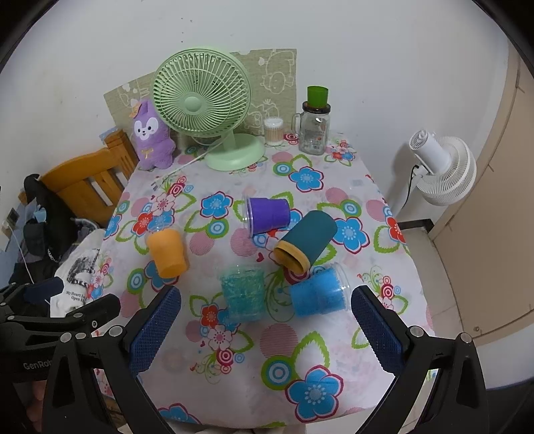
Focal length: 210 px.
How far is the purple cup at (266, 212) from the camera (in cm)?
37.1
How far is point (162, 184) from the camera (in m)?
0.52
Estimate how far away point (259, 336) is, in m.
0.29
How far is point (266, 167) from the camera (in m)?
0.52
